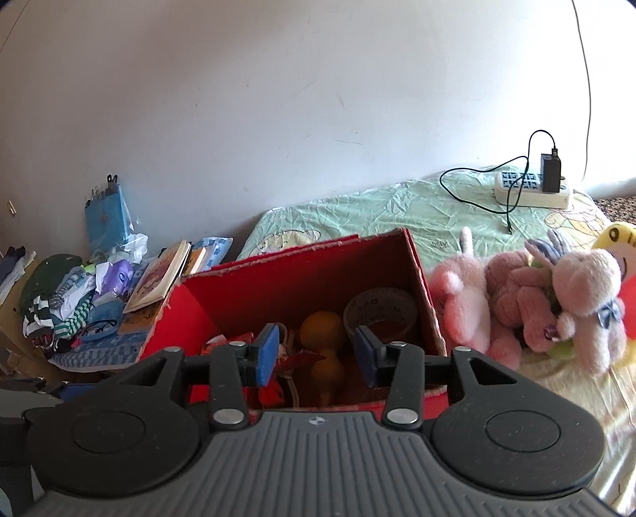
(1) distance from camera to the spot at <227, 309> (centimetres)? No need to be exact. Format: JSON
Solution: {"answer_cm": 36}
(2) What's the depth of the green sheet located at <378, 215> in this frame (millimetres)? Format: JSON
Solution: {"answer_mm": 555}
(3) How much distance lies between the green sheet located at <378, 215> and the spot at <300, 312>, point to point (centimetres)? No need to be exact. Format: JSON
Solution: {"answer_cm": 29}
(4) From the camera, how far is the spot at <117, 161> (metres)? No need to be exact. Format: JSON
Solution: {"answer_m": 0.67}
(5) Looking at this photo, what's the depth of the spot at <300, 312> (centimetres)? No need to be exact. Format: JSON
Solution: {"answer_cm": 36}
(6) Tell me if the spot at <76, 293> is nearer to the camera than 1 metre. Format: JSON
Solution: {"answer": true}
